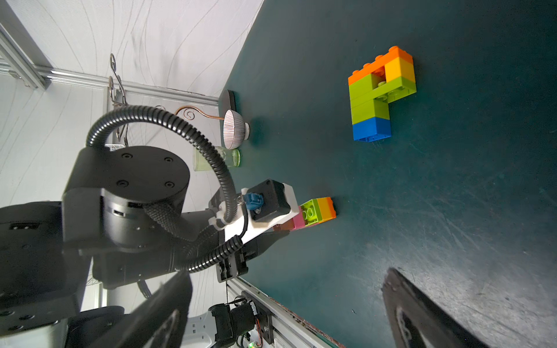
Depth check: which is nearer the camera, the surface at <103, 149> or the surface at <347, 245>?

The surface at <103, 149>.

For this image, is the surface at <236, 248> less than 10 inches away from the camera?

yep

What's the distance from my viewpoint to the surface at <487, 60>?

Roughly 6.6 inches from the viewpoint.

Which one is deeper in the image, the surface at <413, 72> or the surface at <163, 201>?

The farther one is the surface at <413, 72>.

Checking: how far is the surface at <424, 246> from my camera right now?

Approximately 8.2 inches.

